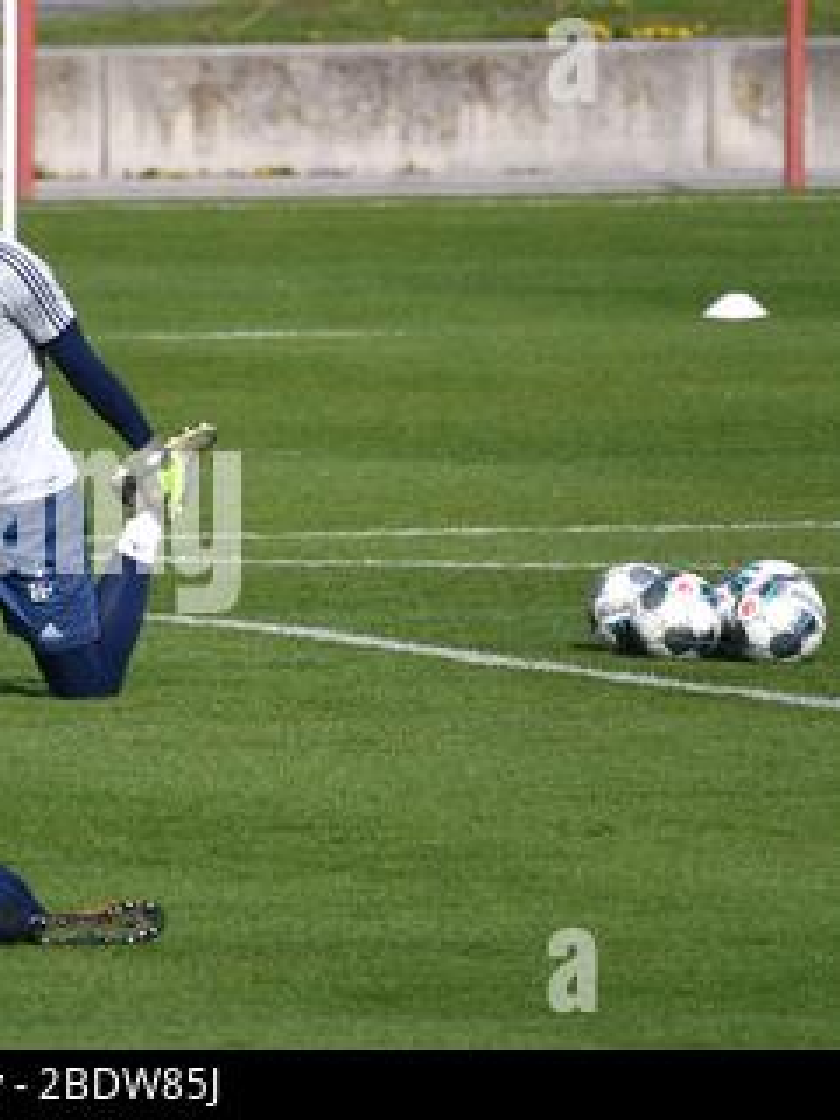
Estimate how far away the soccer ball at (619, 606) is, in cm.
1918.8
